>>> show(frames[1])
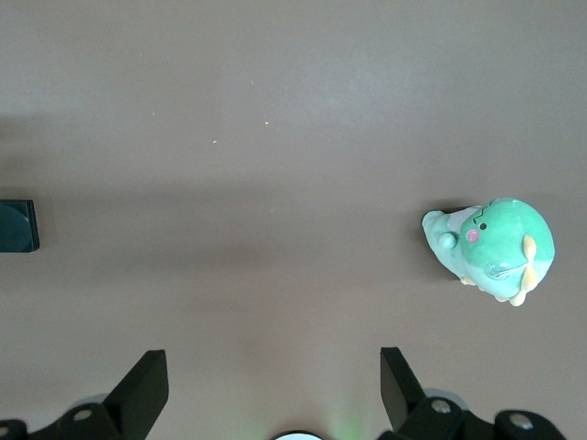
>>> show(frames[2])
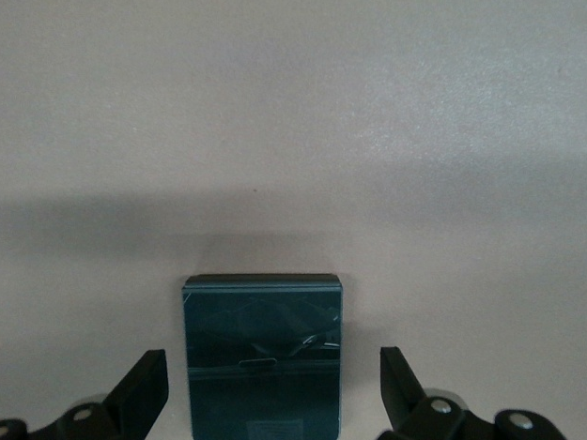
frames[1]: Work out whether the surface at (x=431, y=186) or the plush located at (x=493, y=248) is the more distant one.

The surface at (x=431, y=186).

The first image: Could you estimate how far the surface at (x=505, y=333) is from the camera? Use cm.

63.3 centimeters.

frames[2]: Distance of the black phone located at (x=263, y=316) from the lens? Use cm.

15.9 centimeters.

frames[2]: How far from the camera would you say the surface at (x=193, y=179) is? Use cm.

16.6 centimeters.

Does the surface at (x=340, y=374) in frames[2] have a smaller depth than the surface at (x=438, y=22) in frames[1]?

Yes.

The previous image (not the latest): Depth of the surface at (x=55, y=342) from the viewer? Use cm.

63.3 centimeters.

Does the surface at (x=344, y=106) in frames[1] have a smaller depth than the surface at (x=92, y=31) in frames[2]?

No.

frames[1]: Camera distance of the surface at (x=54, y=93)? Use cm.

53.4 centimeters.

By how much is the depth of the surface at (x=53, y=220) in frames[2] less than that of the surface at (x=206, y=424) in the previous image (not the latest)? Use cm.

50.8 centimeters.

